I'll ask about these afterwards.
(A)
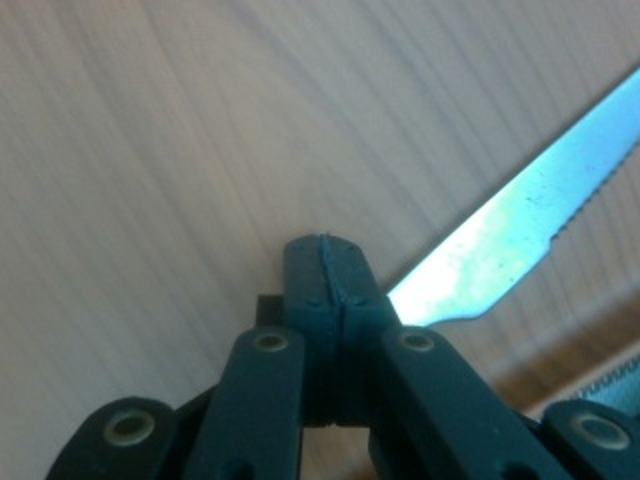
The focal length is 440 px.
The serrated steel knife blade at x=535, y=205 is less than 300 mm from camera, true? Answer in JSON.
{"result": true}
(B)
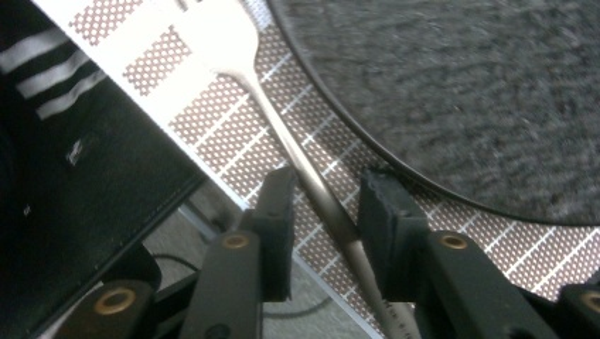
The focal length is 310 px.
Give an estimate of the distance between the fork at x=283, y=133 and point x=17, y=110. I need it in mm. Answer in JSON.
{"result_mm": 203}
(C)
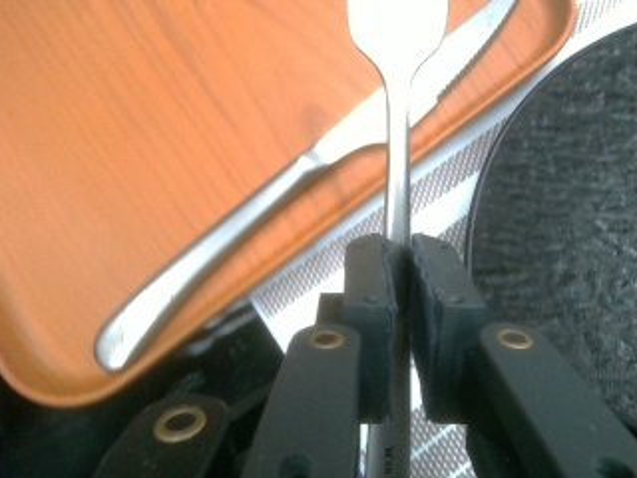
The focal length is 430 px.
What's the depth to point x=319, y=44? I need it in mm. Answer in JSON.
{"result_mm": 191}
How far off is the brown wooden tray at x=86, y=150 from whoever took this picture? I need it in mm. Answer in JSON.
{"result_mm": 197}
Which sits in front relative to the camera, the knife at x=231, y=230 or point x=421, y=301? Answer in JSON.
{"result": "point x=421, y=301"}
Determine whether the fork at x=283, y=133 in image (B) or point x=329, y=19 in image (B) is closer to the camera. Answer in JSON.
{"result": "point x=329, y=19 in image (B)"}
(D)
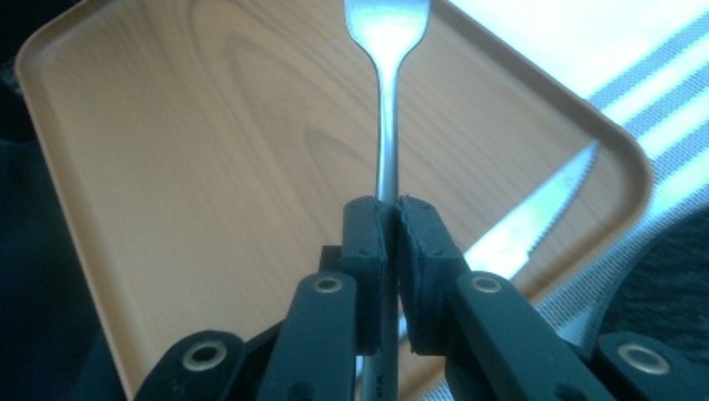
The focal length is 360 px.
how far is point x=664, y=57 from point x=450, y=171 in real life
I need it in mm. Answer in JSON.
{"result_mm": 133}
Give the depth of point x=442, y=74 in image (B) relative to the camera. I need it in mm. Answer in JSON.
{"result_mm": 92}
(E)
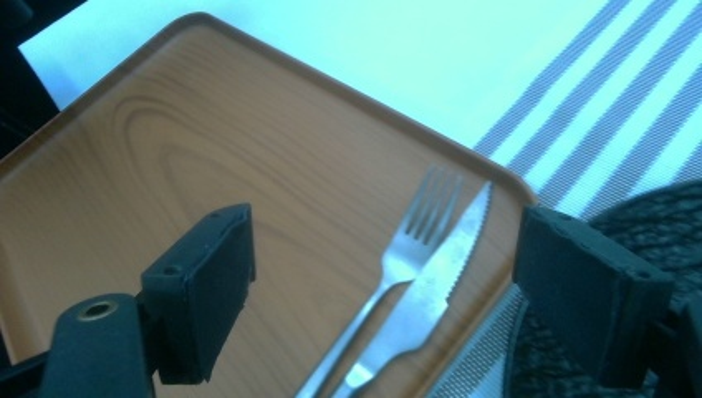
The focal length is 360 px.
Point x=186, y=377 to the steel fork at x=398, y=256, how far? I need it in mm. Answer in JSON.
{"result_mm": 137}
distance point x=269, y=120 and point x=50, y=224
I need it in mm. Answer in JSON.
{"result_mm": 185}
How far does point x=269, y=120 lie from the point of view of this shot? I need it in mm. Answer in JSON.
{"result_mm": 268}
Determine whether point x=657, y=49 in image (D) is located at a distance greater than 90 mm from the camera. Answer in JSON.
{"result": true}
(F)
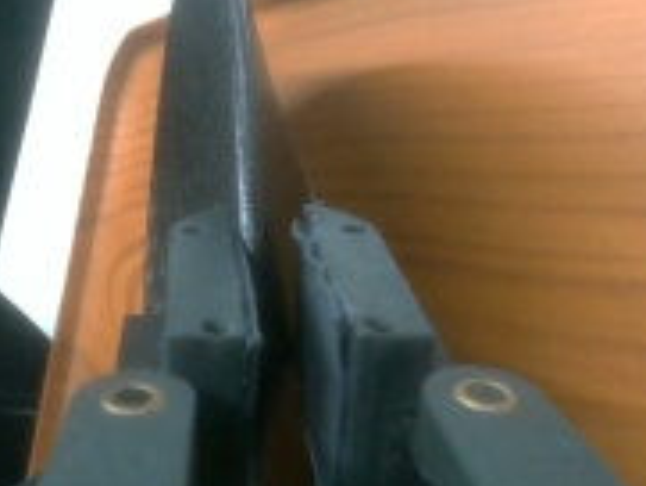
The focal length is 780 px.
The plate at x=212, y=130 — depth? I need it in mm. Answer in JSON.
{"result_mm": 144}
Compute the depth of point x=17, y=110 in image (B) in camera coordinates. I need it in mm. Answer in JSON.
{"result_mm": 200}
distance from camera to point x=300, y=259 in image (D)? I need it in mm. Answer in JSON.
{"result_mm": 192}
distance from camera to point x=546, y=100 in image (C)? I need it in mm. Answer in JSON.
{"result_mm": 147}
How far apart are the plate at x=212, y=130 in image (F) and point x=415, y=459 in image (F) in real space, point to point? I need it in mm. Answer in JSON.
{"result_mm": 85}
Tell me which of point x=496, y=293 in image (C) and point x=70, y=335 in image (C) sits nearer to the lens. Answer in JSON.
{"result": "point x=496, y=293 in image (C)"}
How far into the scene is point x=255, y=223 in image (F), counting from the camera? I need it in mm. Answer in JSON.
{"result_mm": 116}
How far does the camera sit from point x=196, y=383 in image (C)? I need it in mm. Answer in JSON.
{"result_mm": 166}
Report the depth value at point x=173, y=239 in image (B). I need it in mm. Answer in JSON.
{"result_mm": 658}
